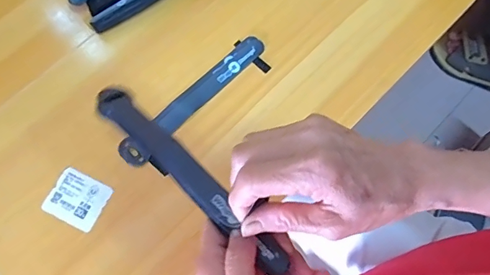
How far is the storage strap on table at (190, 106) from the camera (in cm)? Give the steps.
Edge pixels: (120, 156), (264, 46)
Real size ≈ 20.2 cm
Apparent size = √((264 - 120)² + (156 - 46)²) = 181 px
Focal length ≈ 430 px
Distance from the camera = focal length · real size / apparent size = 430 · 20.2 / 181 = 48.0 cm
